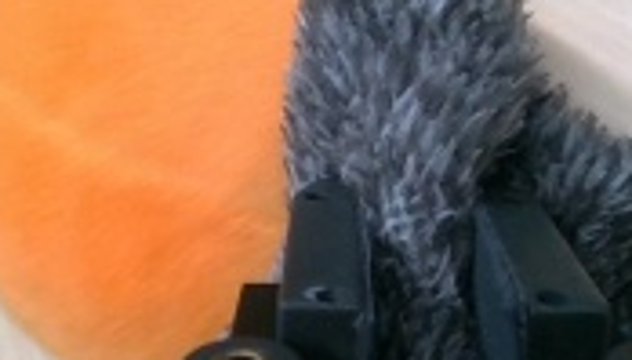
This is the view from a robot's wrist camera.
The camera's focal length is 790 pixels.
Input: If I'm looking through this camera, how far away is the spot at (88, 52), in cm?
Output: 13 cm
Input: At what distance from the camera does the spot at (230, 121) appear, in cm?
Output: 12 cm
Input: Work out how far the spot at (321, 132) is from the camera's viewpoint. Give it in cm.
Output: 10 cm
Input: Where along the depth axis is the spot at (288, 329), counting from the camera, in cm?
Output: 7 cm
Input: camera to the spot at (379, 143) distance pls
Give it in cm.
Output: 9 cm
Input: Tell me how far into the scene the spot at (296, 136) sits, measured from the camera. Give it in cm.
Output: 10 cm
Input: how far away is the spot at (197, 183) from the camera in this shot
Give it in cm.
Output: 11 cm
